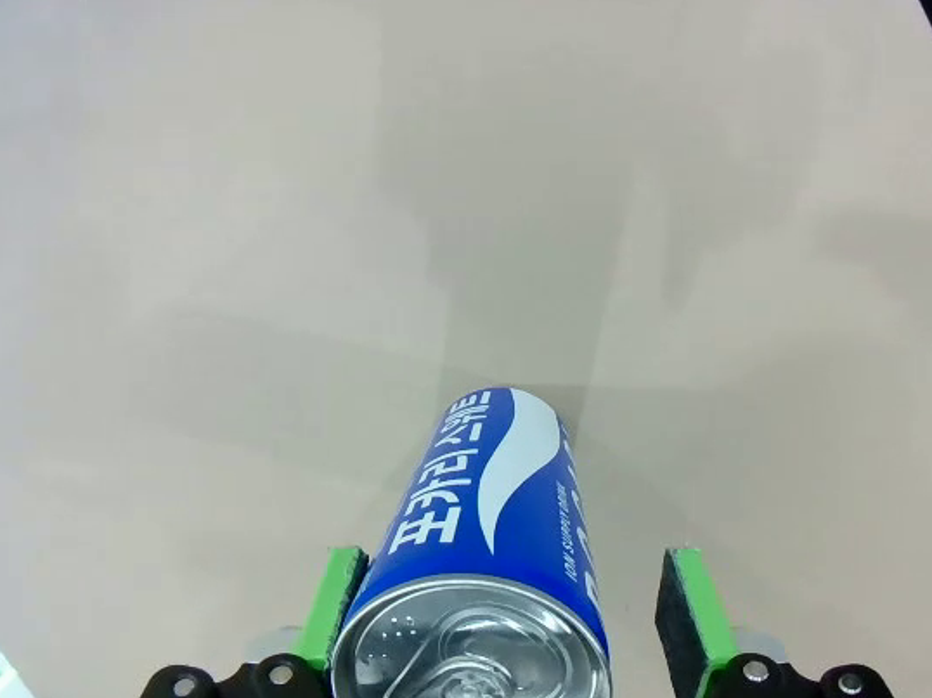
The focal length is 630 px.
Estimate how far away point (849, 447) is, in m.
0.228
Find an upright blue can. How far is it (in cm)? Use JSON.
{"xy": [487, 617], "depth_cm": 10.4}
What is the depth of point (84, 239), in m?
0.213
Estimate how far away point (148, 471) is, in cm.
24.3
